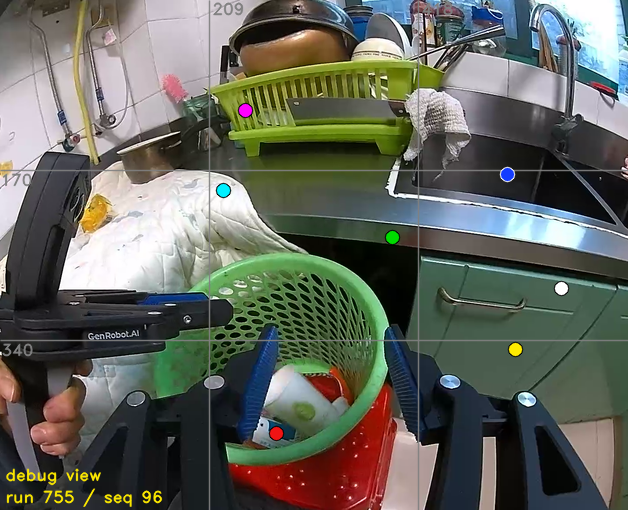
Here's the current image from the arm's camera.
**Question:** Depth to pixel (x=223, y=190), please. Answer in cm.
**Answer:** ~40.6 cm.

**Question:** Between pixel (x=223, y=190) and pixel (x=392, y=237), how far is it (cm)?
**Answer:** ~26.5 cm.

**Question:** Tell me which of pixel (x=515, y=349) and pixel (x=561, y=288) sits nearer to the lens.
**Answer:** Pixel (x=561, y=288).

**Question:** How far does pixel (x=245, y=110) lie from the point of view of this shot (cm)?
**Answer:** ~49.5 cm.

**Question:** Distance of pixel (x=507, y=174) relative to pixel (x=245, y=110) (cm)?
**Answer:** ~52.0 cm.

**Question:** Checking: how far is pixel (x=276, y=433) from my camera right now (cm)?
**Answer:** ~30.0 cm.

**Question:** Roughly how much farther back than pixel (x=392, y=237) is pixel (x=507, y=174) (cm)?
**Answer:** ~6.9 cm.

